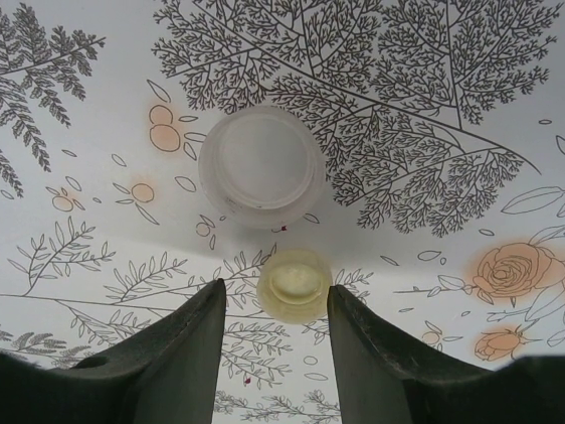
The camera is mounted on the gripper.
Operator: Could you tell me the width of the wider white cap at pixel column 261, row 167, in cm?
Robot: Close to 4.4 centimeters.
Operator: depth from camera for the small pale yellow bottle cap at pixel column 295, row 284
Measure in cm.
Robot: The depth is 15.8 centimeters.
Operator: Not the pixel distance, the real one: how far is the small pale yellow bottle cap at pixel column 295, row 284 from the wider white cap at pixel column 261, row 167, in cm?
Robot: I get 4.9 centimeters.
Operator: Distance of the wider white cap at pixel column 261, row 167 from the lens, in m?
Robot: Depth: 0.136 meters.
